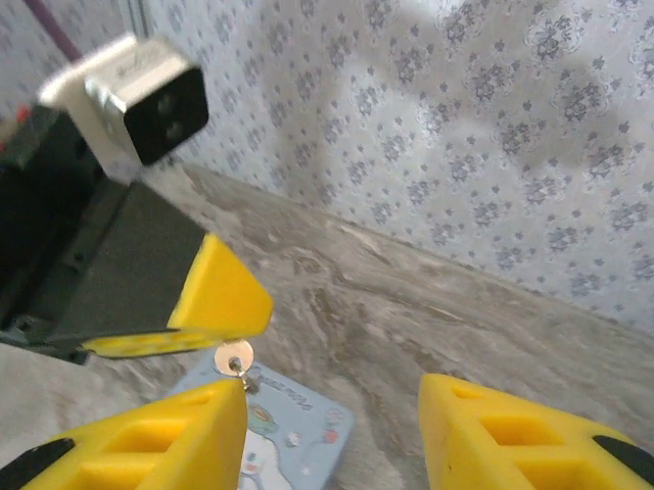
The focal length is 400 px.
The point at column 532, row 331 has a depth from the camera of 22.7 inches.
The z-distance from the camera to the point at column 600, row 382 is 20.3 inches.
The camera sees the point at column 198, row 301 at a depth of 4.7 inches.
Comparing the point at column 436, row 23 with the point at column 279, row 300, the object at greater depth is the point at column 279, row 300.
